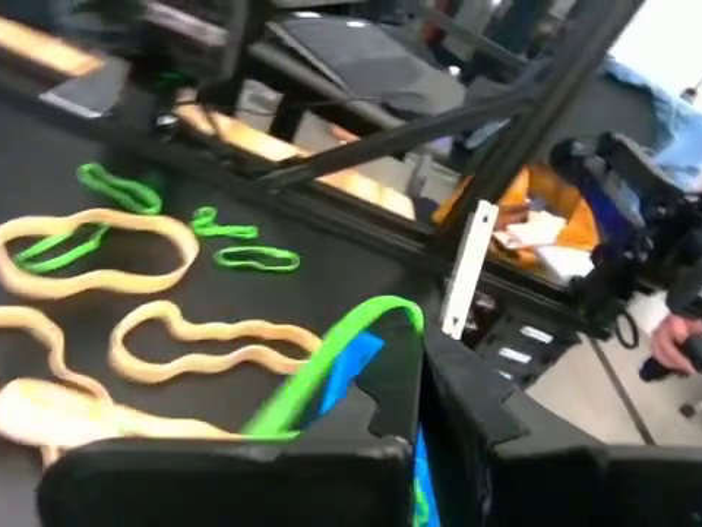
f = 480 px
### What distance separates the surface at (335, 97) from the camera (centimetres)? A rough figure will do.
Around 73 centimetres

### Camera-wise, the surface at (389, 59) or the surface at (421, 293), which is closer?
The surface at (421, 293)

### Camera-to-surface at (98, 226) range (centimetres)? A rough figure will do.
Around 38 centimetres

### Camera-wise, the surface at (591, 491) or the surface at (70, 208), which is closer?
The surface at (591, 491)

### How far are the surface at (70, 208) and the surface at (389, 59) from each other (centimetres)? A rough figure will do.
Around 73 centimetres

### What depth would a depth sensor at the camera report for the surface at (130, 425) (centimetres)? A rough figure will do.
Around 26 centimetres

